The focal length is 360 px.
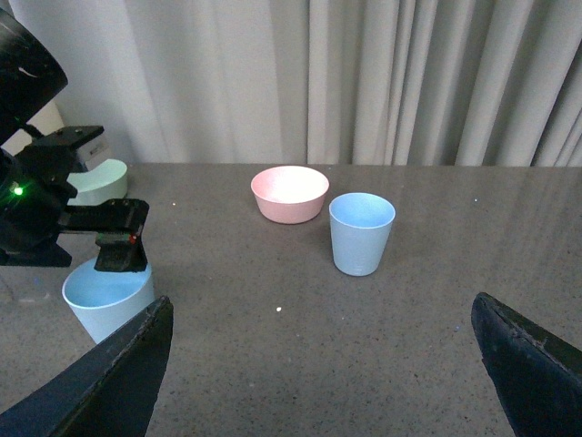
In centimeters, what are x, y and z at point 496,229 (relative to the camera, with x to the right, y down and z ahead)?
(30.9, 1.1, 54.3)

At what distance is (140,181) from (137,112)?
0.446 feet

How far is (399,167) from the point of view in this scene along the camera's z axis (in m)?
0.731

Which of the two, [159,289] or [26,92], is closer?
[26,92]

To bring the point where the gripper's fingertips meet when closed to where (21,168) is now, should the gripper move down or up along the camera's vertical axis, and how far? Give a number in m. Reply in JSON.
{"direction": "up", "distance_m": 0.059}

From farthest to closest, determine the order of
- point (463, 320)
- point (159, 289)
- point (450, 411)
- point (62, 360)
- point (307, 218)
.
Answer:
1. point (307, 218)
2. point (159, 289)
3. point (463, 320)
4. point (62, 360)
5. point (450, 411)

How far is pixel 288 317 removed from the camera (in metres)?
0.402

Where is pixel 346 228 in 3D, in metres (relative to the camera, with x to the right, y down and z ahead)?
(0.062, 0.006, 0.411)

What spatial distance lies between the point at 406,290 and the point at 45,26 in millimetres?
727

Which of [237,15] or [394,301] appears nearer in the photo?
[394,301]

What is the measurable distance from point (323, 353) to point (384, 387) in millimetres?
65

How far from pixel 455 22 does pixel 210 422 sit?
66.0 centimetres

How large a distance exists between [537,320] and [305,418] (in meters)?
0.281

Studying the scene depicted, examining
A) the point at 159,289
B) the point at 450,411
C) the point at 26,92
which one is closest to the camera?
the point at 26,92

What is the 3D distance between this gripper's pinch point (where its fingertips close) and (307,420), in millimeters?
252

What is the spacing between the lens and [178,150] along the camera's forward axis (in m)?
0.745

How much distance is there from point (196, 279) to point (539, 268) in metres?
0.443

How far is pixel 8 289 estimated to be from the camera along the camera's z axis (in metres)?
0.443

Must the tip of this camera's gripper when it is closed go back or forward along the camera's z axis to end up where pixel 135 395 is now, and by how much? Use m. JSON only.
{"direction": "back", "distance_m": 0.021}

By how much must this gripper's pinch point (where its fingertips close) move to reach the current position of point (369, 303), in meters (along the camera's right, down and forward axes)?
(0.083, 0.071, 0.317)

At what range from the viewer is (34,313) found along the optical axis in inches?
16.09

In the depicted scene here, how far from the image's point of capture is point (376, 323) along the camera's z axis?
39.3cm

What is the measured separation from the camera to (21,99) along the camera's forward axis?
8.64 inches

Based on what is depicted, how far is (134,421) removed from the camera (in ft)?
0.259

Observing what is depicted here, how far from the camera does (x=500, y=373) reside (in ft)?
0.288

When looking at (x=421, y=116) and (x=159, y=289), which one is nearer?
(x=159, y=289)

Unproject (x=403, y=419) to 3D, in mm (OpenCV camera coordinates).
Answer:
(96, 167, 306)
